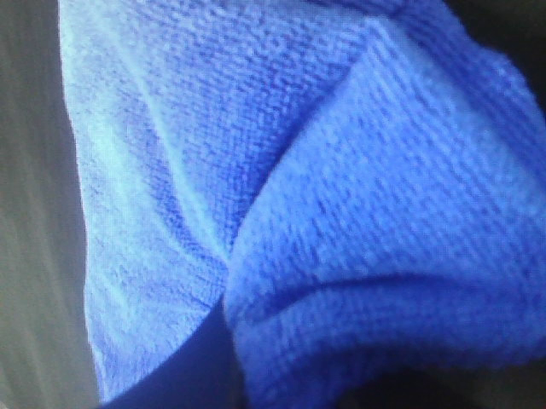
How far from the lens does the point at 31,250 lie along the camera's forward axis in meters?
0.26

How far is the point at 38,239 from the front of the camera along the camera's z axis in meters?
0.25

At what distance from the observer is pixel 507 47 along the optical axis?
0.08 meters

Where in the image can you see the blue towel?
[281,170]

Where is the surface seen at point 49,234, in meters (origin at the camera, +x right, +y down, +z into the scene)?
(-0.125, 0.025, 0.239)

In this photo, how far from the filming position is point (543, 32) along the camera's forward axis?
80 millimetres

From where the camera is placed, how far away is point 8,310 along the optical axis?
0.32m

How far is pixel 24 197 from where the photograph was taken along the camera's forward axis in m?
0.24

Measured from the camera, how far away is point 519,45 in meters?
0.08

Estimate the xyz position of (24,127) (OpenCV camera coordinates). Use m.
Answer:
(-0.125, -0.032, 0.217)

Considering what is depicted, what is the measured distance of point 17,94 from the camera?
0.692 ft
